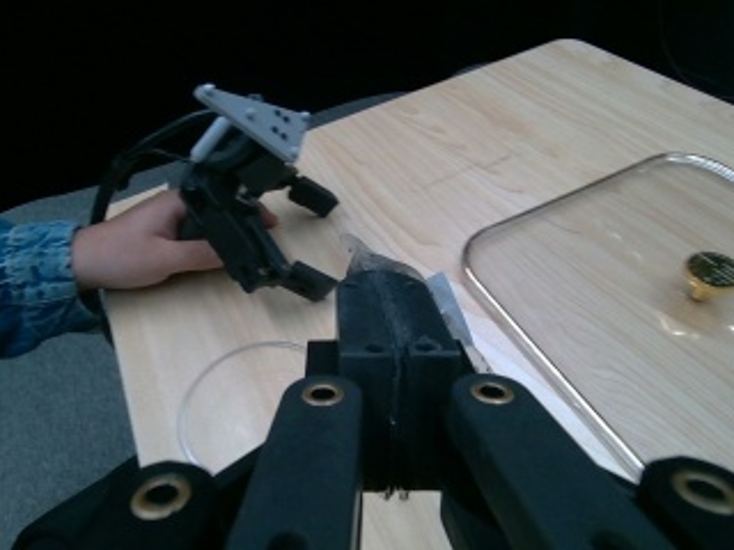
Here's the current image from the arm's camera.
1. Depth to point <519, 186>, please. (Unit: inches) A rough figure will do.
18 in.
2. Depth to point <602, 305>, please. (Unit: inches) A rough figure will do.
14 in.
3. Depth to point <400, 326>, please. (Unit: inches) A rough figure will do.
4 in.
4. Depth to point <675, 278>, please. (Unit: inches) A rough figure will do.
14 in.
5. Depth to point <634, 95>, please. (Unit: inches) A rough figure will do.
21 in.
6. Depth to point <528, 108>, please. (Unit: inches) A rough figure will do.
21 in.
